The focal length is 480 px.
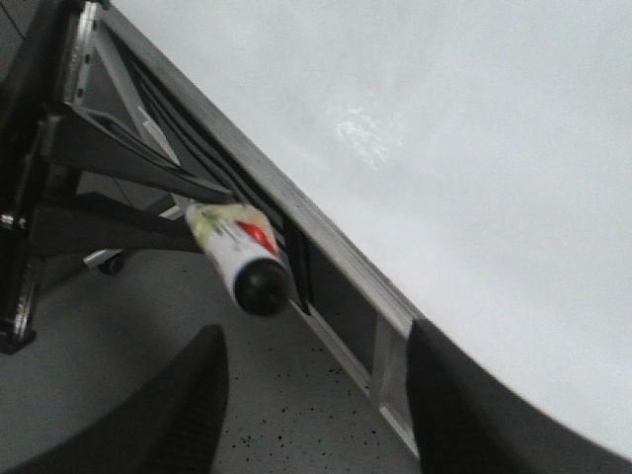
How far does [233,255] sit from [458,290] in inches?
6.67

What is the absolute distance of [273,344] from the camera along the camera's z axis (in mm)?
1179

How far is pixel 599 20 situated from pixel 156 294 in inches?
48.18

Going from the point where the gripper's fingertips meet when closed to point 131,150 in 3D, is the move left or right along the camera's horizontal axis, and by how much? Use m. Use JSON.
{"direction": "left", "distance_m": 0.076}

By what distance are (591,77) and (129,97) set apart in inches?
36.98

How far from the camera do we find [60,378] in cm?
119.3

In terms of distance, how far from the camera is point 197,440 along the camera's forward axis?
88 millimetres

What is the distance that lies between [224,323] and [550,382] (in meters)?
1.054

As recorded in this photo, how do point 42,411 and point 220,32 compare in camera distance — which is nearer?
point 220,32

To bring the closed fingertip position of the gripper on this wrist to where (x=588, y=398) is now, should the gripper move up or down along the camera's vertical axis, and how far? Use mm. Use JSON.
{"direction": "down", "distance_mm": 50}

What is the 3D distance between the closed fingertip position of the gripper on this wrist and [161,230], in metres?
0.112

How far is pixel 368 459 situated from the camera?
1007mm

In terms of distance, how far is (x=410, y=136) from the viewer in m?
0.293

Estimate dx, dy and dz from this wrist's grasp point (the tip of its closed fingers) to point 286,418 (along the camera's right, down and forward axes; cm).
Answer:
(-7.4, 39.6, 96.9)

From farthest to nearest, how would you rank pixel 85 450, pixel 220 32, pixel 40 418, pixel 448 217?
pixel 40 418
pixel 220 32
pixel 448 217
pixel 85 450

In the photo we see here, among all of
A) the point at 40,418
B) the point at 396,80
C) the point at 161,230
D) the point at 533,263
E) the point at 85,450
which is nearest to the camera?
the point at 85,450

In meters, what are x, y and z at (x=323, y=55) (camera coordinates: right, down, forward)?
(0.002, -0.117, 0.333)

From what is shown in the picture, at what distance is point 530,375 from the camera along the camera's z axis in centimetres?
24.9

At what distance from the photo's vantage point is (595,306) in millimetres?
233

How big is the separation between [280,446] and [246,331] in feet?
0.921

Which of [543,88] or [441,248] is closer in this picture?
[543,88]

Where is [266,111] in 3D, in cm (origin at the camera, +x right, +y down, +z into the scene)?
(-4.1, -8.7, 36.5)

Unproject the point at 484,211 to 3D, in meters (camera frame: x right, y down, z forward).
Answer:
(0.090, -0.008, 0.265)

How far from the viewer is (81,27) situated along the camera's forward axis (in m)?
0.202

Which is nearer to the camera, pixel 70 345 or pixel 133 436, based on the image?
pixel 133 436

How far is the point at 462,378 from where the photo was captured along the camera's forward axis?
85 millimetres
